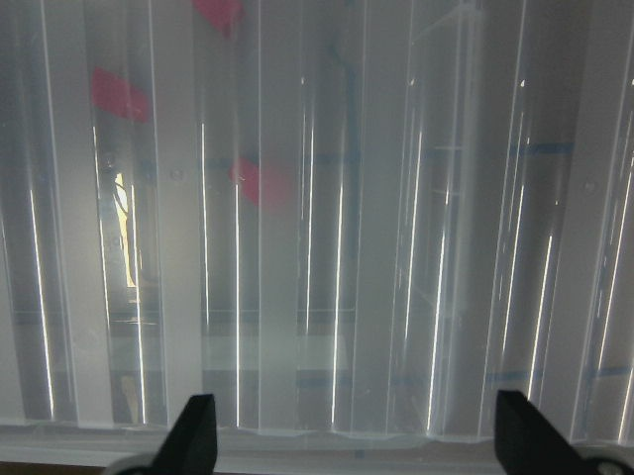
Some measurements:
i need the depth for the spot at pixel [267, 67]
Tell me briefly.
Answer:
It's about 265 millimeters away.
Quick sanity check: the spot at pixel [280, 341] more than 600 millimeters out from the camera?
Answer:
No.
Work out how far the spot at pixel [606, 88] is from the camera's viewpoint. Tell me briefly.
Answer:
Maybe 264 millimeters.
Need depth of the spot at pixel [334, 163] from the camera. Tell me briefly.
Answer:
The camera is 276 millimeters from the spot at pixel [334, 163].
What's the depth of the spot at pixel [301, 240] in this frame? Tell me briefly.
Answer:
Around 286 millimeters.
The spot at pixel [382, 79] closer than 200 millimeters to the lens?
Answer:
No.
